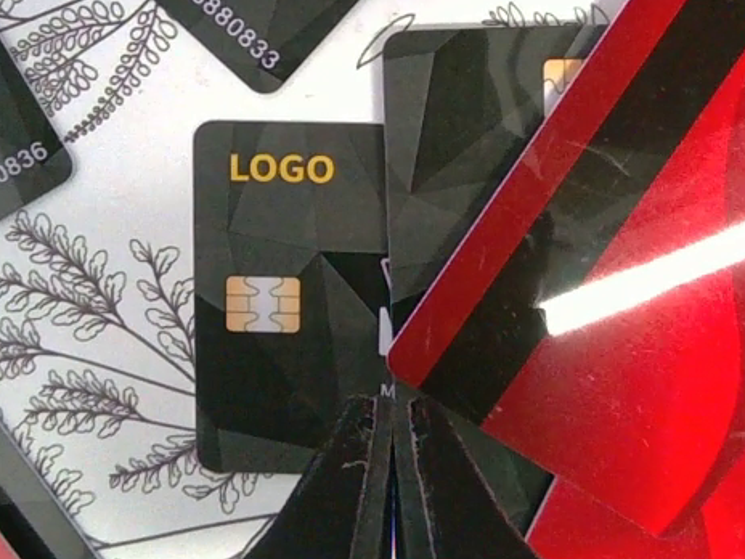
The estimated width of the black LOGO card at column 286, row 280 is 2.8 centimeters.
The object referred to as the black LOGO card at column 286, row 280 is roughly 5.3 centimeters long.
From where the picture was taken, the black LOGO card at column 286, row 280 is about 10.3 centimeters away.
